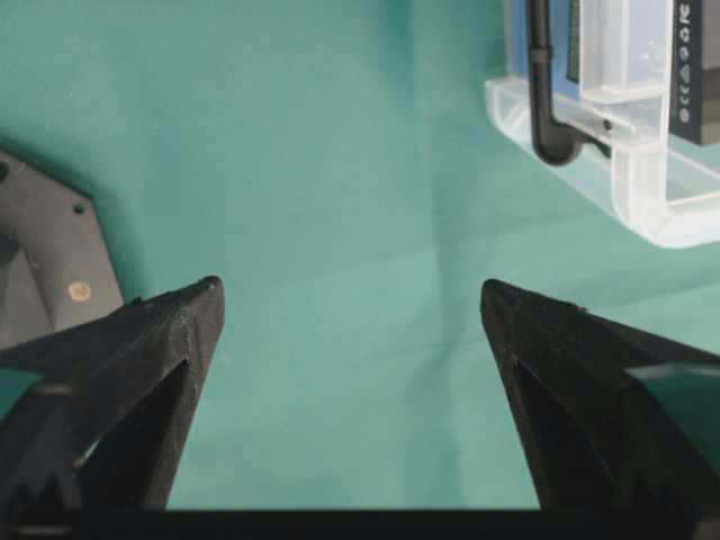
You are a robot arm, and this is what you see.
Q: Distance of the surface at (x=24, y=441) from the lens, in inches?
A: 3.5 in
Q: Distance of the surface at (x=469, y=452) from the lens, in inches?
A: 19.6 in
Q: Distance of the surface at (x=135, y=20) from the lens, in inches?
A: 13.7 in
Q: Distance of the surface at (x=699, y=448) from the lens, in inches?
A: 3.5 in
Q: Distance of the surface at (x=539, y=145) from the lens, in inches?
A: 12.1 in
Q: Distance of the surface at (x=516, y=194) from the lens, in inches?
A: 16.7 in
